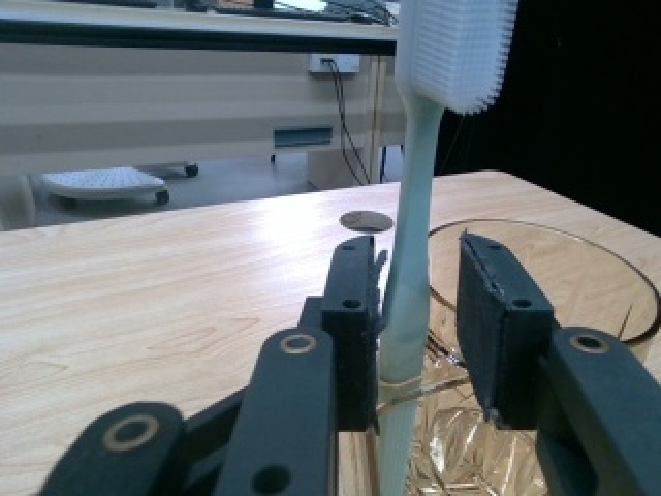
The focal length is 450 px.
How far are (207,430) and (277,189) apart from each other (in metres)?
2.218

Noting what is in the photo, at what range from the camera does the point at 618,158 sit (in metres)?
1.171

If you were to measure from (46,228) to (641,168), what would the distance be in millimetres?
1293

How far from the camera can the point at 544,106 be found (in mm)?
1400

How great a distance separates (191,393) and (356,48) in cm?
117.2

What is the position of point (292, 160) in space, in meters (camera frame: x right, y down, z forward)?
(-0.212, -0.503, 2.601)

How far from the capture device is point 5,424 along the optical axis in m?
0.209

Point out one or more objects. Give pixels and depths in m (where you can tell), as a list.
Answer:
- amber glass (595,280)
- toothbrush (420,238): 0.089 m
- desk (120,311): 0.286 m

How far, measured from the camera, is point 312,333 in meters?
0.073

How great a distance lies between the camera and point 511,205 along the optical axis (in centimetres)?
46.8

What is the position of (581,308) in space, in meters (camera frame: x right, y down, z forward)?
(0.097, 0.024, 0.164)

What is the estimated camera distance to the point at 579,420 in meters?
0.058

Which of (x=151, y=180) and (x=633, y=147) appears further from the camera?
(x=151, y=180)

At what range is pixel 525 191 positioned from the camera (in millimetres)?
511

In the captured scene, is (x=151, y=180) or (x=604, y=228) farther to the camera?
(x=151, y=180)

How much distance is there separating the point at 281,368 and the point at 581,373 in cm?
4.3

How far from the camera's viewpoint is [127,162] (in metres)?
1.457

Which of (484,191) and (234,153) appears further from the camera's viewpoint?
(234,153)
